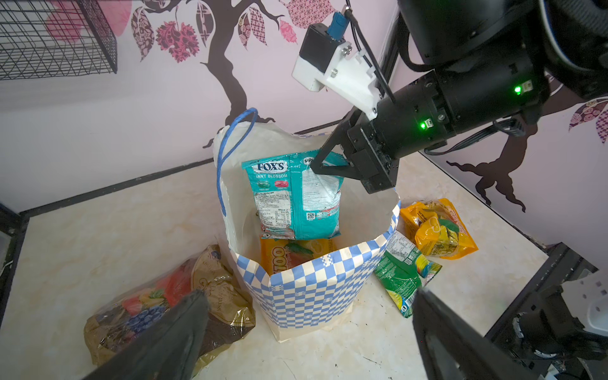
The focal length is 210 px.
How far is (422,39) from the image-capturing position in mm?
149

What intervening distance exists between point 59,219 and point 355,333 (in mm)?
717

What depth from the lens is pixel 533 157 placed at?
0.588 metres

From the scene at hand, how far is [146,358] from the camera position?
0.204 feet

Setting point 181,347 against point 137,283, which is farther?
point 137,283

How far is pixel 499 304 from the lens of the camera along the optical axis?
47.2cm

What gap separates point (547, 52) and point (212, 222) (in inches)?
23.15

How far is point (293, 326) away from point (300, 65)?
0.332m

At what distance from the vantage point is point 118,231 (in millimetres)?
502

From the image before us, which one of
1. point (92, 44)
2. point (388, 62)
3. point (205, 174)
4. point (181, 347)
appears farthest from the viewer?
point (388, 62)

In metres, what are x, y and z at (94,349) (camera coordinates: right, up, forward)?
(-0.327, -0.242, 0.328)

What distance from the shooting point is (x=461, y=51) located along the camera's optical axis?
0.140 m

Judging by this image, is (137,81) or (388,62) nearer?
(137,81)

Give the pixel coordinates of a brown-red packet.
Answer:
[170,302]

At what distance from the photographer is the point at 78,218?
1.687ft

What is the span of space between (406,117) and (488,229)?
62.6 cm

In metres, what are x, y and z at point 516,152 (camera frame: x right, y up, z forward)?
(0.610, 0.079, 0.615)

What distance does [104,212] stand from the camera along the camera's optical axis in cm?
52.8
